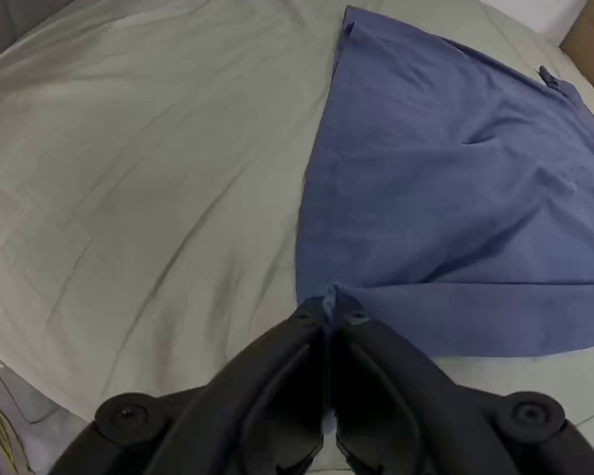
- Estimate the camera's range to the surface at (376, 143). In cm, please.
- About 20.6 cm
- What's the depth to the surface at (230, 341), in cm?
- About 14.1 cm
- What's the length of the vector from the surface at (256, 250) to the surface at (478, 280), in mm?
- About 143 mm
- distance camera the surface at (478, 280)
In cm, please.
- About 16.5 cm
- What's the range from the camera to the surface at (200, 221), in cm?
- About 16.7 cm
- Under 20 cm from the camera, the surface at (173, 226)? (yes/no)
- Yes
